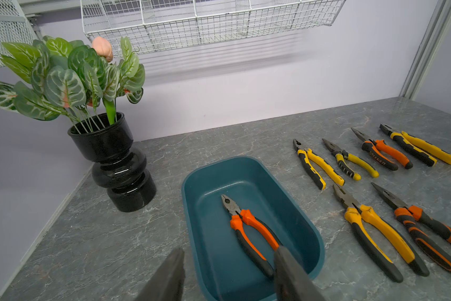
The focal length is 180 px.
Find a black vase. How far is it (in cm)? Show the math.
Position in the image: (121, 174)
Edges: (99, 130), (140, 208)
Apparent size = sqrt((140 - 99)^2 + (208 - 130)^2) = 88 px
Real size: about 17.4 cm
Distance = focal length * real size / apparent size = 180 * 17.4 / 88 = 35.6 cm
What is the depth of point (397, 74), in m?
0.652
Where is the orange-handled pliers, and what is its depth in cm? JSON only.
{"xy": [241, 215], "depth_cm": 32.8}
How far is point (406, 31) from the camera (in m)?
0.588
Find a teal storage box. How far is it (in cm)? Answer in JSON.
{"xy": [237, 289], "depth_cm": 25.3}
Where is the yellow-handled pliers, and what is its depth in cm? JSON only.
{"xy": [306, 155], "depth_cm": 44.7}
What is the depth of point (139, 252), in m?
0.318
